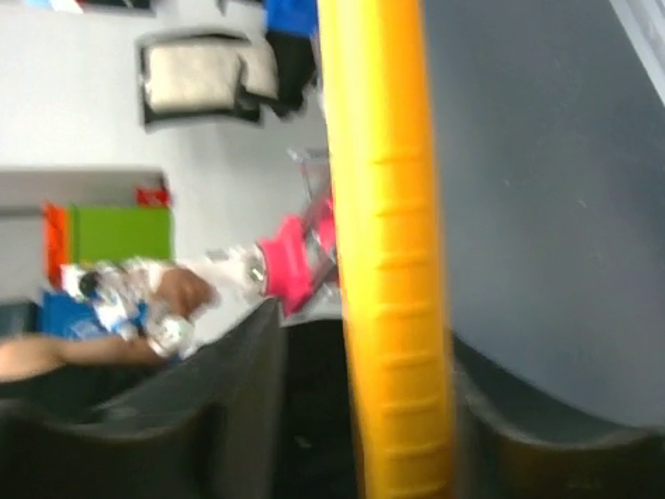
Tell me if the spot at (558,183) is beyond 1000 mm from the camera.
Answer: Nope
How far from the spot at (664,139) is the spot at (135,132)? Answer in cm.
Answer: Approximately 247.6 cm
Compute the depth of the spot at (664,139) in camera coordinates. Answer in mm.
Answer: Approximately 353 mm
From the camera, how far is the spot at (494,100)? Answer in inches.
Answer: Approximately 20.3 in
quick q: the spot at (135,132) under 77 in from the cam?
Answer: Nope
